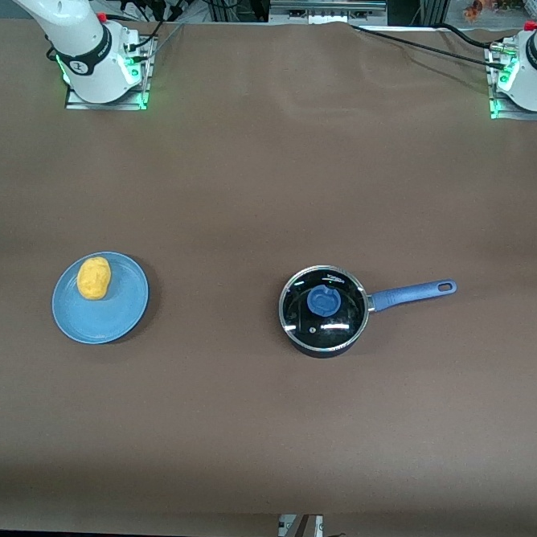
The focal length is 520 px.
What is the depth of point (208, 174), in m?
1.198
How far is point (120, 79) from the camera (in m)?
1.233
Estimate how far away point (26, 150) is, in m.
1.217
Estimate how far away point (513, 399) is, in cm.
103.3
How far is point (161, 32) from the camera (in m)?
1.318
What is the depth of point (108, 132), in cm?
123.4
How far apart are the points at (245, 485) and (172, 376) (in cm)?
25.6
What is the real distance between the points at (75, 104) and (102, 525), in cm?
94.4
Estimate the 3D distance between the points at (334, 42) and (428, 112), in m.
0.297
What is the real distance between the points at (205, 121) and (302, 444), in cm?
77.1
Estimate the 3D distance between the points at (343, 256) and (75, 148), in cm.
67.2
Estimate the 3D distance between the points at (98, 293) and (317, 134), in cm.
59.8
